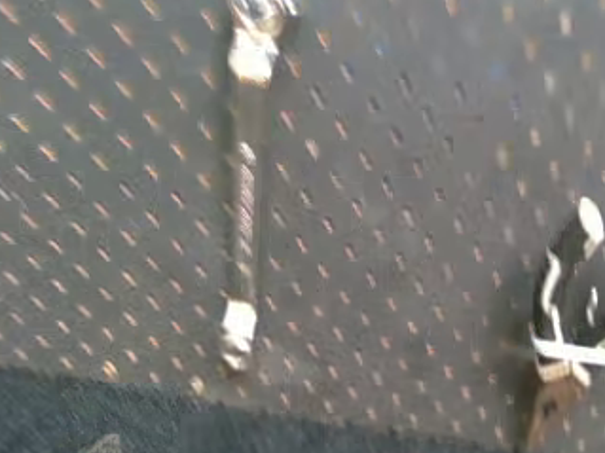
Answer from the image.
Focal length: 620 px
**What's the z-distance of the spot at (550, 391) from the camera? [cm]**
30.5 cm

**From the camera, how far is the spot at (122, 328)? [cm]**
37.0 cm

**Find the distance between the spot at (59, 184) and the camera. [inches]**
13.3 in

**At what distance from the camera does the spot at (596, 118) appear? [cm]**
26.7 cm

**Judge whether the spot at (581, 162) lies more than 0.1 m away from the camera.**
yes

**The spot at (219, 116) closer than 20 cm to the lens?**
no

